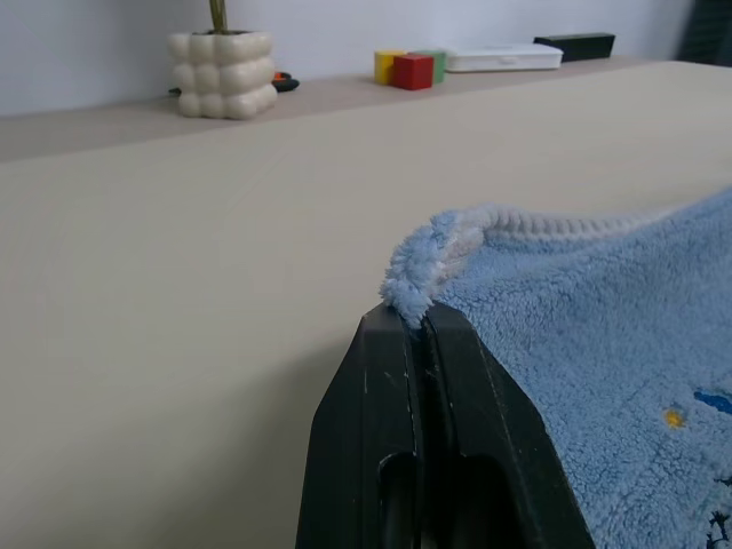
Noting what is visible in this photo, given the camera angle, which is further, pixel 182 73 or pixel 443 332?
pixel 182 73

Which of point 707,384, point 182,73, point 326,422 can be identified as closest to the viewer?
point 326,422

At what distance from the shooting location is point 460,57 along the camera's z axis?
696mm

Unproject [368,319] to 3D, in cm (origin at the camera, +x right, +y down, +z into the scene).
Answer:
(0.1, 0.8, 8.2)

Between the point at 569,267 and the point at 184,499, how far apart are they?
0.388 feet

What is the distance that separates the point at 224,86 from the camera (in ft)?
1.516

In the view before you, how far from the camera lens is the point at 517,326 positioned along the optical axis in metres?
0.110

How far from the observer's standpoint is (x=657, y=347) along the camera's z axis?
124mm

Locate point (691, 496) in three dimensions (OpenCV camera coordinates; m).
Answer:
(0.068, 0.046, 0.092)

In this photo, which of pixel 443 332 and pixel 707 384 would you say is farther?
pixel 707 384

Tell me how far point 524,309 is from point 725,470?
54 millimetres

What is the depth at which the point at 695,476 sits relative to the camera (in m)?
0.095

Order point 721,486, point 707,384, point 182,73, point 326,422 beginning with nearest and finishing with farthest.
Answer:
point 326,422, point 721,486, point 707,384, point 182,73

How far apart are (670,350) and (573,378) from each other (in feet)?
0.123

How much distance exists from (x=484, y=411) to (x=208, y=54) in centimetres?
48.9

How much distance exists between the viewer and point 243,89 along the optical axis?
0.466 m

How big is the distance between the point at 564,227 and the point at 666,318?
0.041 meters

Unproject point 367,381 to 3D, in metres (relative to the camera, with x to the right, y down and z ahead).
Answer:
(0.001, 0.016, 0.068)

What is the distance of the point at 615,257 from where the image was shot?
0.433ft

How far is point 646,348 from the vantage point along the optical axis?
12.3cm

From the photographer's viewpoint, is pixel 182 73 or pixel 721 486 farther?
pixel 182 73

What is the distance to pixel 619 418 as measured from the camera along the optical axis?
0.106 meters

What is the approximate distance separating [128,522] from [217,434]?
0.098 ft
